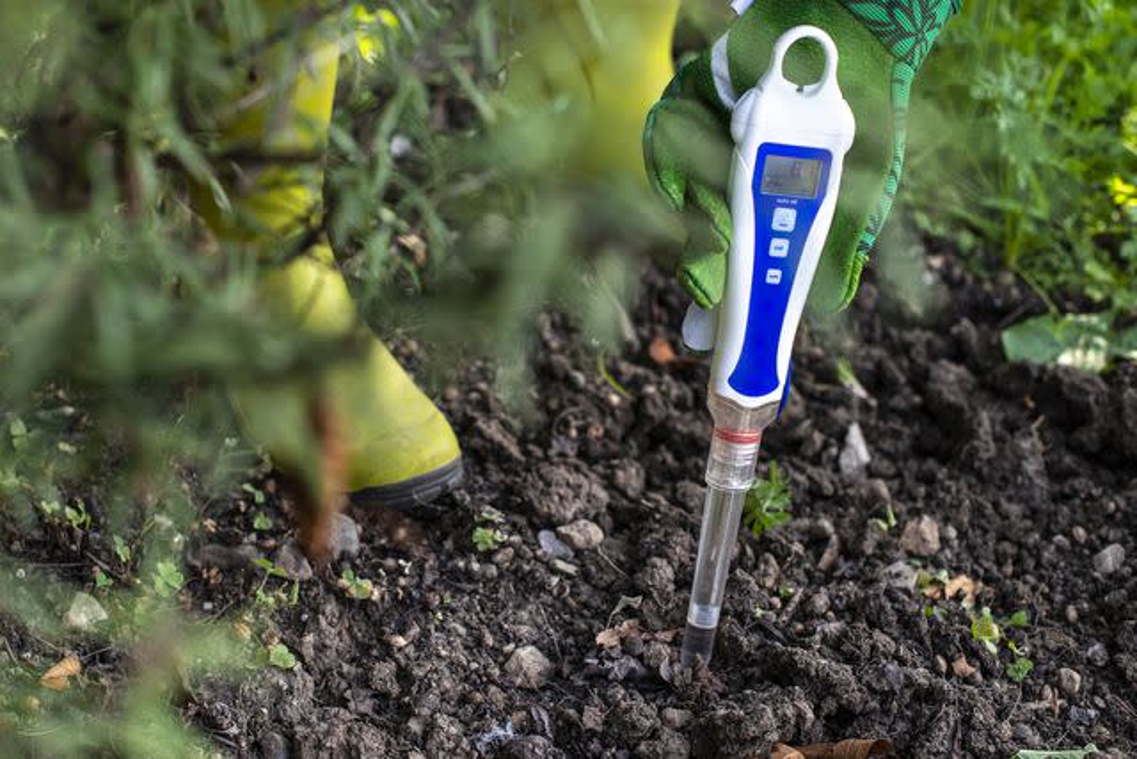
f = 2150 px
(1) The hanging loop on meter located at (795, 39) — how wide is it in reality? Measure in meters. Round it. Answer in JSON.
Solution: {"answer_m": 0.03}
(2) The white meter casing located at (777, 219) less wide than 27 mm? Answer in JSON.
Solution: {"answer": false}
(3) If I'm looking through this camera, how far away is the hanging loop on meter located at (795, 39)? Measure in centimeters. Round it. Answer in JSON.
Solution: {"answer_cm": 90}
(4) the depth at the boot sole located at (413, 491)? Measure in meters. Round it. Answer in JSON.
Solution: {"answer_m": 1.14}
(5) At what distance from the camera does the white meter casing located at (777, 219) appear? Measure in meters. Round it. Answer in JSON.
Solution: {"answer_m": 0.92}
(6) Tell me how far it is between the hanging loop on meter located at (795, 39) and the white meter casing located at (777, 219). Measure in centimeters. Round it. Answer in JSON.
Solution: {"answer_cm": 8}
